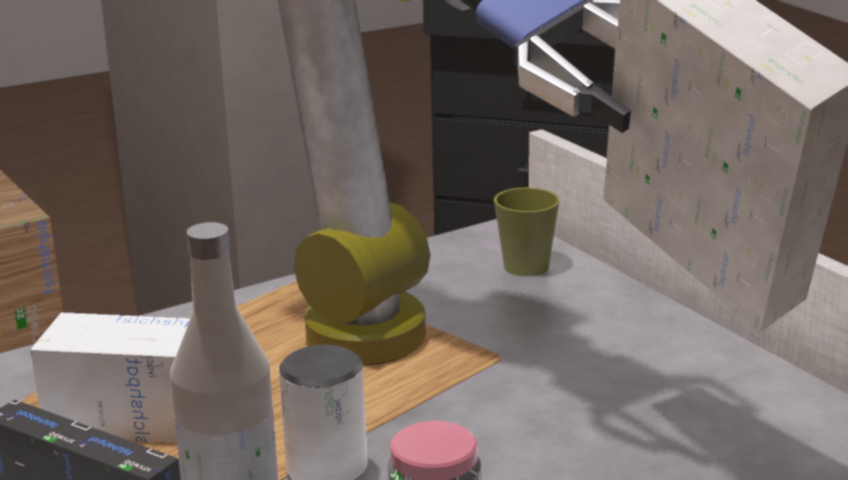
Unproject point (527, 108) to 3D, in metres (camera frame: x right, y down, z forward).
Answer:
(0.194, -0.246, 2.683)

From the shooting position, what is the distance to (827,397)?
140.3 cm

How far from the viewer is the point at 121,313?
3.150 meters

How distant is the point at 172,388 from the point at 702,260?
0.463 m

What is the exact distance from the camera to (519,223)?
1641 millimetres

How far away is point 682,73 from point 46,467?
0.623 meters

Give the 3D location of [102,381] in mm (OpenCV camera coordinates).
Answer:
(-299, 132, 1334)

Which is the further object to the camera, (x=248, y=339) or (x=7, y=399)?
(x=7, y=399)

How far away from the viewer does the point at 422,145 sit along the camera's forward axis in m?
4.106

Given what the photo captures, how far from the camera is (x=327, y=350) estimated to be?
128.0 centimetres

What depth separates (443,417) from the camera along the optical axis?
1.386m

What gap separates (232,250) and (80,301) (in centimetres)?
78.7

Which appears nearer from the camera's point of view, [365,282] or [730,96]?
[730,96]

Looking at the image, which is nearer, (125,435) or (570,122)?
(125,435)

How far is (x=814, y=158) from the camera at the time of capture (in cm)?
106.8

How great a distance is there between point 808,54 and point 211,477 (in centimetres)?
54.7

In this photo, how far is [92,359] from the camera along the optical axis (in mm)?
1325
